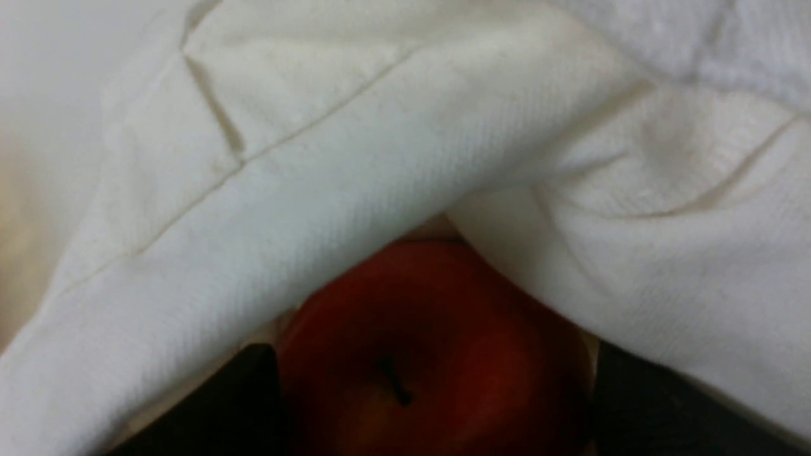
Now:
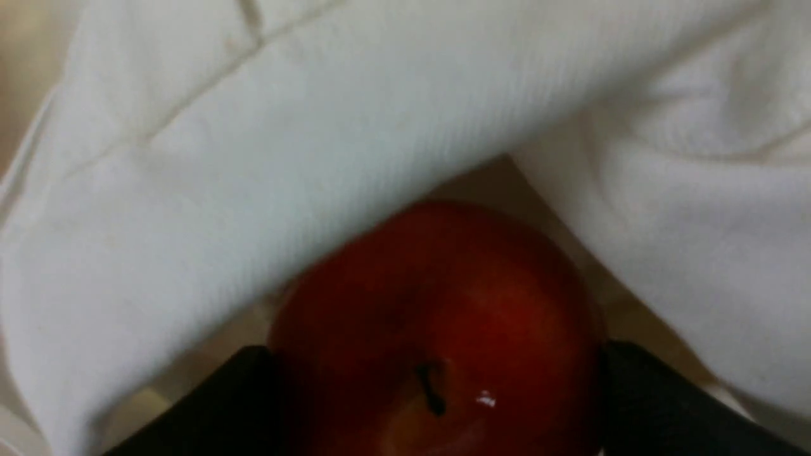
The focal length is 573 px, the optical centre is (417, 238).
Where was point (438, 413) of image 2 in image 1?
moved
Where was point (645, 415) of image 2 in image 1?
on the gripper
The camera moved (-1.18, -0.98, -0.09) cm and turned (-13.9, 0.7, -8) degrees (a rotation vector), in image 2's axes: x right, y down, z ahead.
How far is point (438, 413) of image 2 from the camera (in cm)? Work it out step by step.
Match in image 1: it moved, so can't triangulate
Estimated depth ≈ 10.2 cm
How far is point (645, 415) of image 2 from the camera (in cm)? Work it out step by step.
Match in image 1: it moves with the camera, so can't triangulate
Estimated depth ≈ 9.6 cm
